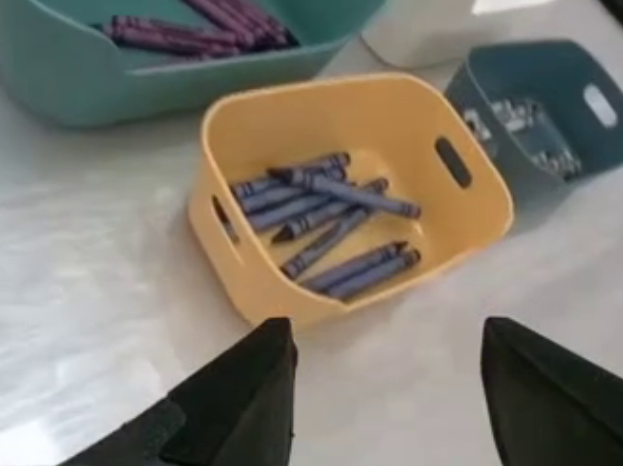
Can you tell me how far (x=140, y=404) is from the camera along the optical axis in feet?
0.805

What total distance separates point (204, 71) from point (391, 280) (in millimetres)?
145

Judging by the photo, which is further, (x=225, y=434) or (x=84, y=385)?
(x=84, y=385)

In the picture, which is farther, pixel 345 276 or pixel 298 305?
pixel 345 276

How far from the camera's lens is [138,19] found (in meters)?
0.341

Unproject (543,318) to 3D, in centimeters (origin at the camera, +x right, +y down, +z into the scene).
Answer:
(14.6, 5.4, 38.1)

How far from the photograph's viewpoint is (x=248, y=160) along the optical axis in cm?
31.5

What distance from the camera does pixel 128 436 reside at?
66mm

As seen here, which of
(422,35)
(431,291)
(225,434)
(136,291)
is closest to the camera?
(225,434)

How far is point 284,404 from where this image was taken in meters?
0.092

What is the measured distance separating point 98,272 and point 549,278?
0.285 metres

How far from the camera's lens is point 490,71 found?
17.06 inches

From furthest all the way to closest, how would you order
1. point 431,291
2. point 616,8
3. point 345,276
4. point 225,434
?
point 616,8 → point 431,291 → point 345,276 → point 225,434

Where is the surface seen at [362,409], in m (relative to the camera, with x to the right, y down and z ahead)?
(0.024, 0.083, 0.289)

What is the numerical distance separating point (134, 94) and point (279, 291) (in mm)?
112

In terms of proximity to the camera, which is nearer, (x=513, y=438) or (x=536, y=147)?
(x=513, y=438)

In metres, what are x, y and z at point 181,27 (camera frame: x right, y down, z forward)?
(-0.073, -0.116, 0.351)

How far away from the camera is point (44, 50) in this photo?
9.75 inches

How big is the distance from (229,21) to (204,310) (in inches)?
7.40

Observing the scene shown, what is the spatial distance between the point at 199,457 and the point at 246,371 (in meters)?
0.023

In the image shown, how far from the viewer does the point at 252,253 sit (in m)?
0.254

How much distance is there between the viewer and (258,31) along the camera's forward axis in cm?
38.1
